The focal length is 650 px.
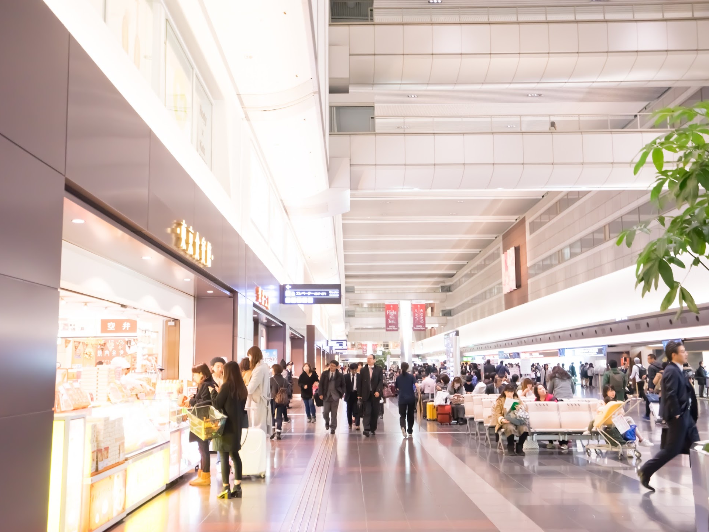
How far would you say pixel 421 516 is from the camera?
6.28 metres

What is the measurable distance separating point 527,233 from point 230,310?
2372 centimetres

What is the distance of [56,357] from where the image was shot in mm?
4416

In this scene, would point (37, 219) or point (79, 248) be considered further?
point (79, 248)

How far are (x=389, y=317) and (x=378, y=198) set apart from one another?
20960 millimetres

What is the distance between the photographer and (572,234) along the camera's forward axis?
26139mm

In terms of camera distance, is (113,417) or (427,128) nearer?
(113,417)

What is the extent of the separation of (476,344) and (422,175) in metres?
29.7

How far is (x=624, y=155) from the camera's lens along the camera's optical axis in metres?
15.8

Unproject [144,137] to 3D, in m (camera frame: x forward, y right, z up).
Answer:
(6.19, -2.01, 1.22)

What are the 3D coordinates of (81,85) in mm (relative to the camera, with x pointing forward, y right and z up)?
(4670, -1970, 1297)

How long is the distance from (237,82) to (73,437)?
21.8ft

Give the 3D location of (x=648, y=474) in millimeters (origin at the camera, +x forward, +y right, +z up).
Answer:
(7155, 3231, -2287)

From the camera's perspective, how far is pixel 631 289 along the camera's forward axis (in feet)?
65.7

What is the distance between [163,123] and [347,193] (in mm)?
9357

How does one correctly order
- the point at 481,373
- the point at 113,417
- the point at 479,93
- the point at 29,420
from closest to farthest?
1. the point at 29,420
2. the point at 113,417
3. the point at 479,93
4. the point at 481,373

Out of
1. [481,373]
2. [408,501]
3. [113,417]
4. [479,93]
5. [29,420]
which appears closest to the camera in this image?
[29,420]

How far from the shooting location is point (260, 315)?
592 inches

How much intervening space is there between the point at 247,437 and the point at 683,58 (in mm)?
11283

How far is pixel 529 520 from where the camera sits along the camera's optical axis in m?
6.02

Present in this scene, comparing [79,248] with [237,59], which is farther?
[237,59]

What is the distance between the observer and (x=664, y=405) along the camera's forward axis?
7.15 metres

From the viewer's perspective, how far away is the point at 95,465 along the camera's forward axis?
5.35 metres
